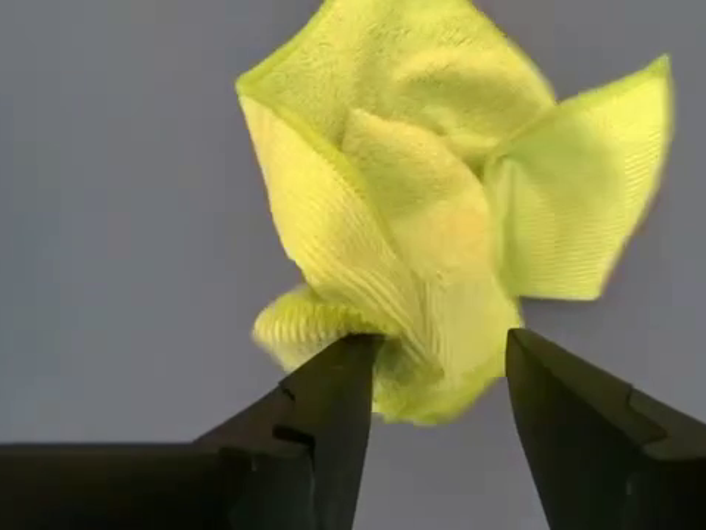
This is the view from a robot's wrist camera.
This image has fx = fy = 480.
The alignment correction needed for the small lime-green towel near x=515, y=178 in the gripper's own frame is 0.038 meters right and 0.024 meters up.
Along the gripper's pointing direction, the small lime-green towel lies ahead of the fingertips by 0.087 meters.
